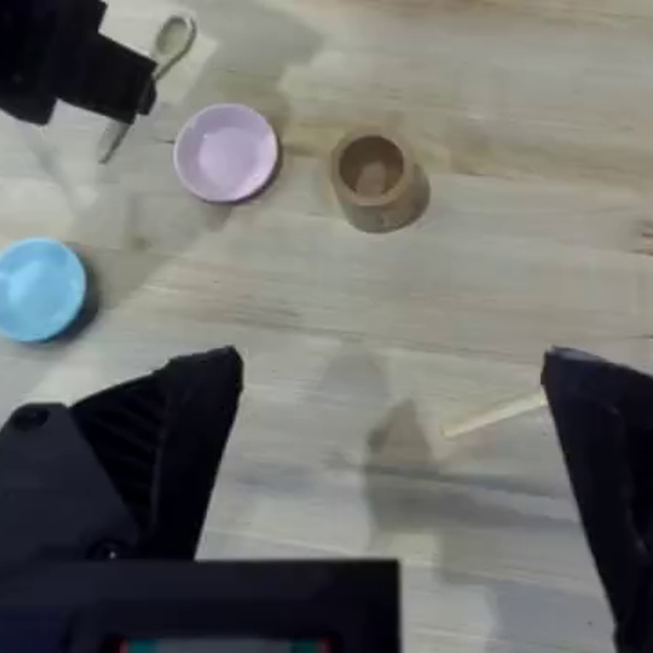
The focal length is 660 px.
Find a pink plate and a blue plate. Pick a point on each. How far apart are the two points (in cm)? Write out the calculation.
Pink plate: at (225, 153), depth ≈ 50.7 cm
Blue plate: at (37, 274), depth ≈ 49.9 cm
Difference across the image ≈ 16.8 cm
Depth difference = 50.7 - 49.9 = 0.8 cm
Straight-line distance = √(difference across the image² + depth difference²) = √(16.8² + 0.8²) = 16.8 cm
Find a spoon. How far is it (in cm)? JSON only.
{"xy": [176, 33], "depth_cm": 53.4}
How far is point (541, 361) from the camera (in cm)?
46.8
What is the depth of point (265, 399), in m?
0.476
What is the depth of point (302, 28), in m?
0.528
